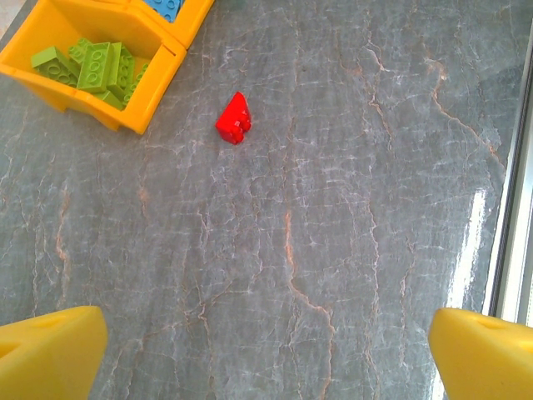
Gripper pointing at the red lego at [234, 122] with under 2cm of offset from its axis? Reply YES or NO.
NO
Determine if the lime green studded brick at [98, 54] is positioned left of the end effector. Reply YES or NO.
YES
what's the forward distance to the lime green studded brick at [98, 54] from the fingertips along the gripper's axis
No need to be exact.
36cm
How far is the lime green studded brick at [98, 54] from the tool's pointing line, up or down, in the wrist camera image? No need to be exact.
Up 6cm
